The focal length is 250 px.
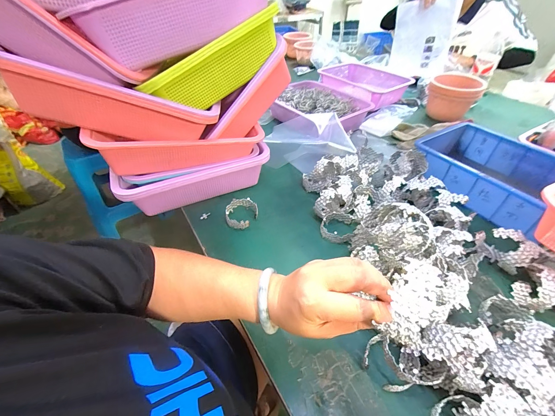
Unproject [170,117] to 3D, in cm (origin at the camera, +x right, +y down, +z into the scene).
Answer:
(-16.5, -13.9, 39.1)

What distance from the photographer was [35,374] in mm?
135

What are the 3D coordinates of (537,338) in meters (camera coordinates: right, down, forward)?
(0.297, 0.149, 0.290)

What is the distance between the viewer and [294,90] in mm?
785

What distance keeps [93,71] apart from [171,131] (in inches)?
4.84

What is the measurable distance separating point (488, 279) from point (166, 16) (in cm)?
60.8

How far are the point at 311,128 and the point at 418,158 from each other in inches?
10.39

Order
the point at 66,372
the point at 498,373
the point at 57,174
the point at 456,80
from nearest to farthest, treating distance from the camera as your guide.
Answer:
1. the point at 66,372
2. the point at 498,373
3. the point at 456,80
4. the point at 57,174

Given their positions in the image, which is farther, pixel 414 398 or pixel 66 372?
pixel 414 398

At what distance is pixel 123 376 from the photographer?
0.169m

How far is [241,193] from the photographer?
57.1 cm

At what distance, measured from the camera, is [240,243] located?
490 millimetres

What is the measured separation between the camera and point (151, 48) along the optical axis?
13.63 inches

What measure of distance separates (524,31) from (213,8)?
1306 millimetres

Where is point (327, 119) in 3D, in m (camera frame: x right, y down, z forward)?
(0.128, -0.227, 0.648)

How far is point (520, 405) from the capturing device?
24.2 centimetres

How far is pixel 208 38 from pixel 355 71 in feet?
2.842

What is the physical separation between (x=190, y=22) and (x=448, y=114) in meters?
0.791

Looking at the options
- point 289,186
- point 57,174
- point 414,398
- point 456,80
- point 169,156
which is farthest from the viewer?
point 57,174

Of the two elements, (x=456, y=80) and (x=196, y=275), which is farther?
(x=456, y=80)

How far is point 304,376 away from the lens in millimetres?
310

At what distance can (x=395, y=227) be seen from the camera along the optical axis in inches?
12.42
